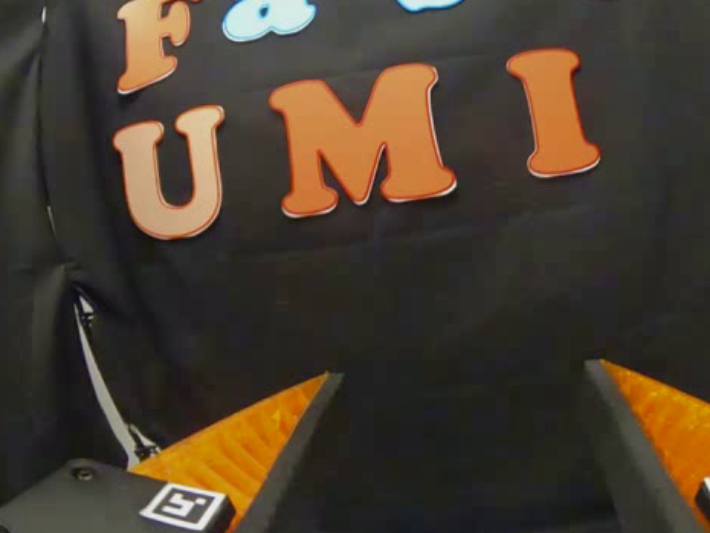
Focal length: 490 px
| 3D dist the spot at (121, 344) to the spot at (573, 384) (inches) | 54 |
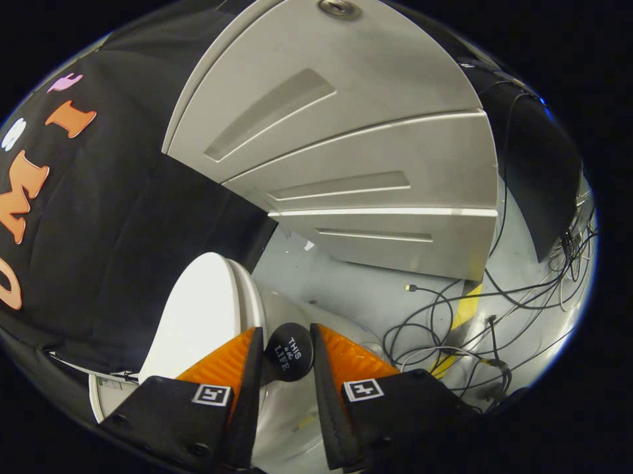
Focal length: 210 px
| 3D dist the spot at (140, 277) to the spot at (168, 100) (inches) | 41 |
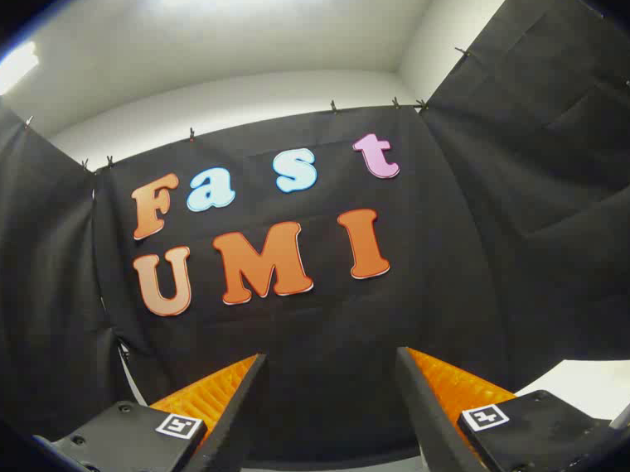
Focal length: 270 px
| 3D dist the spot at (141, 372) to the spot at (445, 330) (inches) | 69 |
